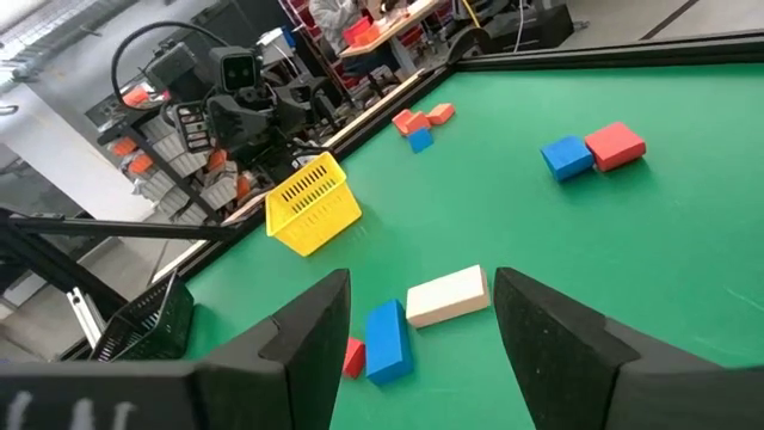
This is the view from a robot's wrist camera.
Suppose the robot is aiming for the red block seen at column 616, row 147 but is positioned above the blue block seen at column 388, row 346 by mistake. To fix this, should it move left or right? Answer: Right
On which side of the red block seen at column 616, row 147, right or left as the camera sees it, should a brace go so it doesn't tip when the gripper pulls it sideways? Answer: Left
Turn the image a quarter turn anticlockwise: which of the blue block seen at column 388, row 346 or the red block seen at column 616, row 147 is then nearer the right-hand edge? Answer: The blue block
